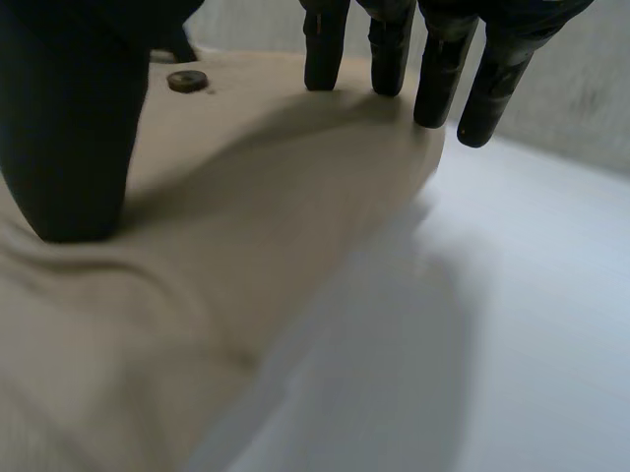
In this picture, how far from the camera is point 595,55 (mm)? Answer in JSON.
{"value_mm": 434}

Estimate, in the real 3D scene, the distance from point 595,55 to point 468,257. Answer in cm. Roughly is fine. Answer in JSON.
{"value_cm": 31}

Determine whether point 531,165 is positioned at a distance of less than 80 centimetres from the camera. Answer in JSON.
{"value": true}

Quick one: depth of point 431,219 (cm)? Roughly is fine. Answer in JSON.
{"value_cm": 36}

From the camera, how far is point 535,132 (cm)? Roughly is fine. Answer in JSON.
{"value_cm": 48}

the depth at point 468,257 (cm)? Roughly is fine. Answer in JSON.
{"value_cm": 33}

